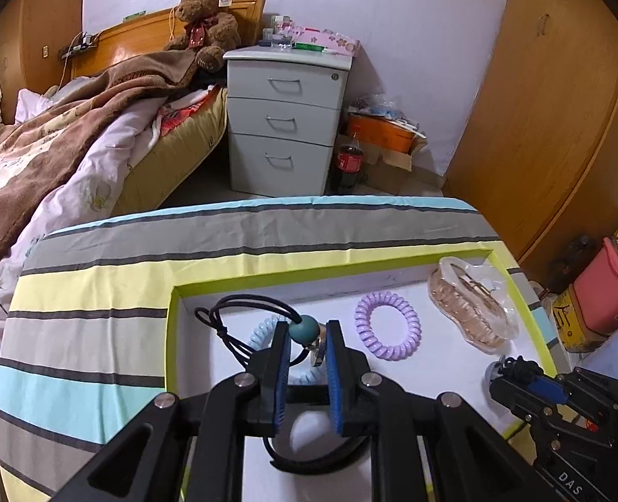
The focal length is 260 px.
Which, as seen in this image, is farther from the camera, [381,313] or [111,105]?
[111,105]

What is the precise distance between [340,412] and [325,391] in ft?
0.196

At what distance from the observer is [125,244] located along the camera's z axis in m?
0.198

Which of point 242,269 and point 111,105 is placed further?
point 111,105

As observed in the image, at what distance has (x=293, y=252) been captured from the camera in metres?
0.219

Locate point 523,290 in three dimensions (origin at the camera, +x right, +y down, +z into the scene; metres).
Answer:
(0.251, 0.043, 0.227)

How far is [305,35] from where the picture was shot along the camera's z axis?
0.785m

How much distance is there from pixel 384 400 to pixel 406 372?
10.6 cm

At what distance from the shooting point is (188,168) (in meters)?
0.706

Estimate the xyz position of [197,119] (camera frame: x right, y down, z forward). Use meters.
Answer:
(-0.345, -0.413, 0.691)

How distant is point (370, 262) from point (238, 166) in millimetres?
900

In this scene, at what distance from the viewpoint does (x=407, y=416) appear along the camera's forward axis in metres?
0.061

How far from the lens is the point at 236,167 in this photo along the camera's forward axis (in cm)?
95.7

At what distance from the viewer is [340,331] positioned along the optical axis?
0.109 meters

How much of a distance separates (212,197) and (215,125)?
318 millimetres

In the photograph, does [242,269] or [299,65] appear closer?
[242,269]

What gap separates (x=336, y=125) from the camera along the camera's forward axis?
0.784 metres

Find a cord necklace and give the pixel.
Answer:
(250, 313)
